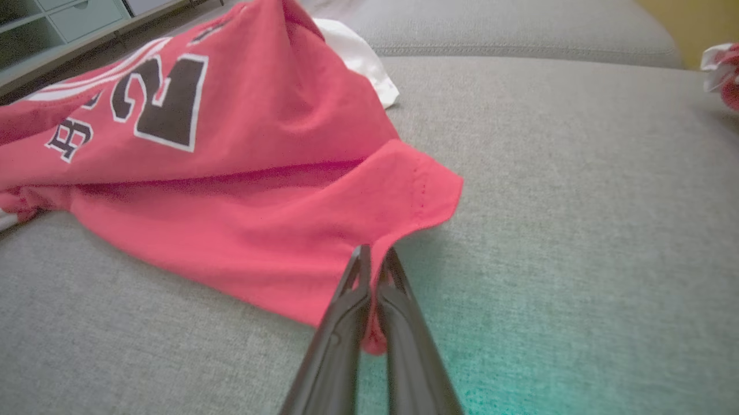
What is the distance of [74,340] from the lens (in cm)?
12.2

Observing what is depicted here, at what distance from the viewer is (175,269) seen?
0.13 m

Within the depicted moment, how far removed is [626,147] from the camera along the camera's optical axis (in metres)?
0.16

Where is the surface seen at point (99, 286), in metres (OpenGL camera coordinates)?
(-0.134, -0.027, -0.136)

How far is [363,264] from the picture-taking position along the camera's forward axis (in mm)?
91

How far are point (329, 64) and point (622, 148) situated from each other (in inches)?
6.75

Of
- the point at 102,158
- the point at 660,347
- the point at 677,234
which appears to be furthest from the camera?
the point at 102,158

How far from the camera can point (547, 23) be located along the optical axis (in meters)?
0.40

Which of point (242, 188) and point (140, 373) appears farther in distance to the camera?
point (242, 188)

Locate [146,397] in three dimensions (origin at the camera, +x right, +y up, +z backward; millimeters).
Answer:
(-86, -65, -106)

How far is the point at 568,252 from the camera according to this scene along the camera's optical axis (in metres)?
0.12

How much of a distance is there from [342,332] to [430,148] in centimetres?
13.3

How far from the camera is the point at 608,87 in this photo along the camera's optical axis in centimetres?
21.2

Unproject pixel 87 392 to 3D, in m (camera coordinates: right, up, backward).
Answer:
(-0.116, -0.066, -0.109)

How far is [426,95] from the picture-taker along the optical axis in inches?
8.45

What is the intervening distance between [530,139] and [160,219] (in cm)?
21.4

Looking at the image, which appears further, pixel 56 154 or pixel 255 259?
pixel 56 154

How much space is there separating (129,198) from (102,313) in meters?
0.07

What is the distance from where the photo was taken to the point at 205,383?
10.6cm

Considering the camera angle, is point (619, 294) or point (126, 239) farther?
point (126, 239)

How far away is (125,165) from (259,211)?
0.08 meters

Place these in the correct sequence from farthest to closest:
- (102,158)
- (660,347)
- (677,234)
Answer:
1. (102,158)
2. (677,234)
3. (660,347)

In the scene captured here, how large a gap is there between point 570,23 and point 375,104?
1.507 feet
